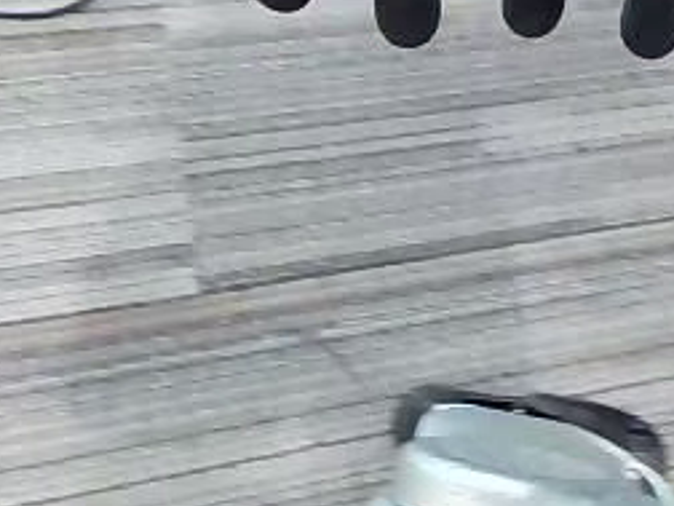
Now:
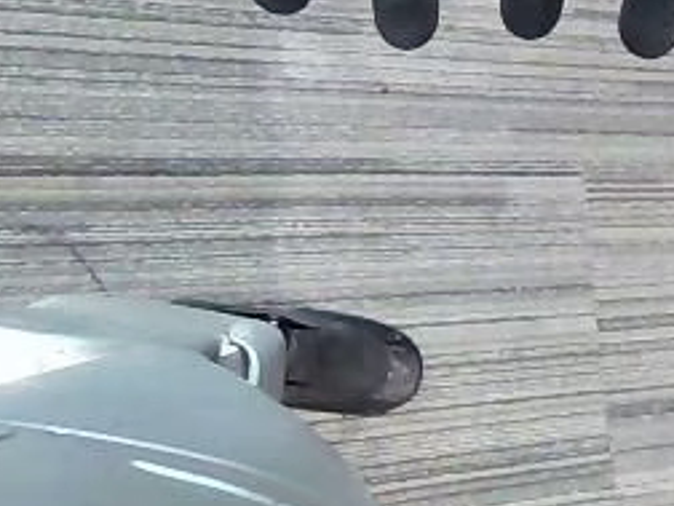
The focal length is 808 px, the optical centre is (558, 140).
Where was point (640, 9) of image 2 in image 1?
on the gripper
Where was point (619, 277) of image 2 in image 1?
out of view
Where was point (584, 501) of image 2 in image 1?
out of view
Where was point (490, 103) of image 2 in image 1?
out of view
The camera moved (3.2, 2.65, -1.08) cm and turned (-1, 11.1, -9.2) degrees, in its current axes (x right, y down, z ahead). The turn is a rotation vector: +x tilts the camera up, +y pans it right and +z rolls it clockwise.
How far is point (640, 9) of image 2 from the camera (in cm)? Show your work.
In image 1: it moves with the camera, so can't triangulate
Estimated depth ≈ 18.9 cm
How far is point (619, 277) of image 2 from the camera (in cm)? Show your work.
In image 1: out of view, so can't triangulate
Estimated depth ≈ 67.3 cm
